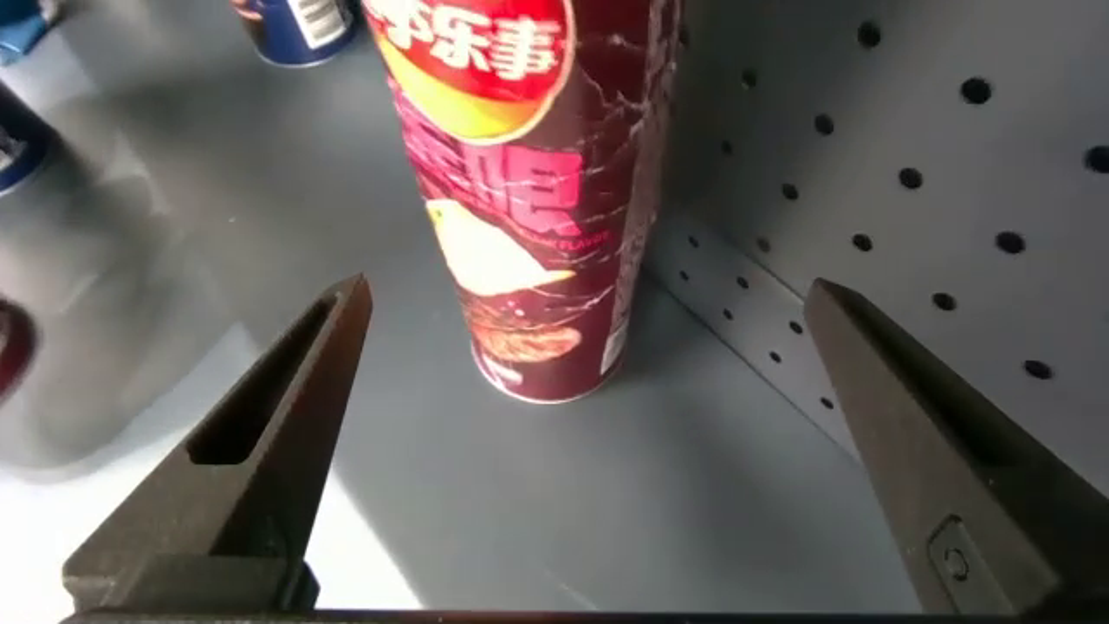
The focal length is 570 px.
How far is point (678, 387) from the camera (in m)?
0.24
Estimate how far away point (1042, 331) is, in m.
0.13
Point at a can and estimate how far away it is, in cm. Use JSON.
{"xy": [298, 28], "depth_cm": 32.7}
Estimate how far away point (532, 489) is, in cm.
22.4
